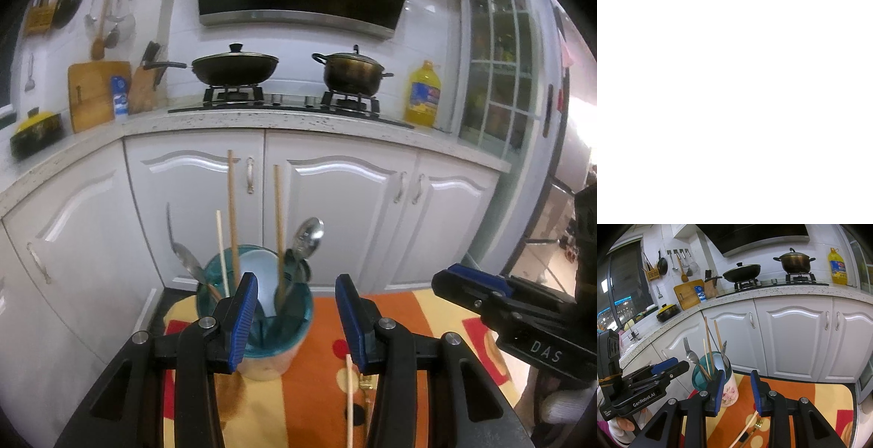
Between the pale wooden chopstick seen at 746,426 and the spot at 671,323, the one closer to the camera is the pale wooden chopstick seen at 746,426.
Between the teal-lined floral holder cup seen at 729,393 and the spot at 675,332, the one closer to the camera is the teal-lined floral holder cup seen at 729,393.
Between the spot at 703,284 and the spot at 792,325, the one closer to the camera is the spot at 792,325.
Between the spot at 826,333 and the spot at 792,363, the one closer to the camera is the spot at 826,333.
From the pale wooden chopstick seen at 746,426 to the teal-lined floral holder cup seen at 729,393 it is 107 mm.
